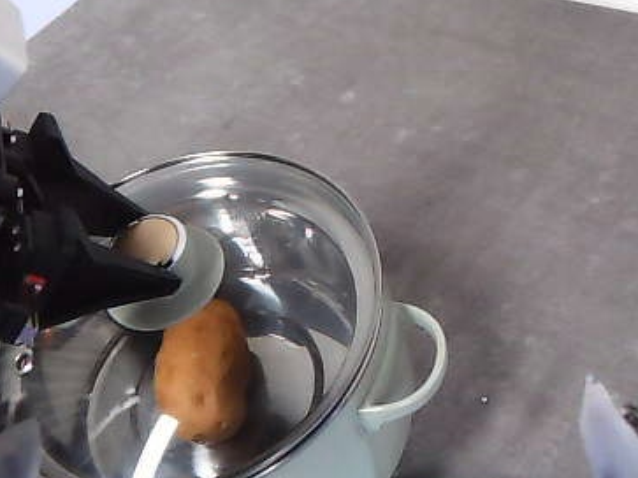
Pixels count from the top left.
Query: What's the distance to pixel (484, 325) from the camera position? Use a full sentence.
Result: Pixel (484, 325) sits 566 mm from the camera.
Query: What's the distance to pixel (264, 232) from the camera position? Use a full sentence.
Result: Pixel (264, 232) sits 533 mm from the camera.
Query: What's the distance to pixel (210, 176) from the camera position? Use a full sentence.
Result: Pixel (210, 176) sits 525 mm from the camera.
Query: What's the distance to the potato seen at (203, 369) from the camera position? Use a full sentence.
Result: The potato seen at (203, 369) sits 468 mm from the camera.
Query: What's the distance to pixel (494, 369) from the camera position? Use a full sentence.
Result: Pixel (494, 369) sits 543 mm from the camera.
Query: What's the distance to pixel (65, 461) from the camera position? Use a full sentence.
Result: Pixel (65, 461) sits 460 mm from the camera.
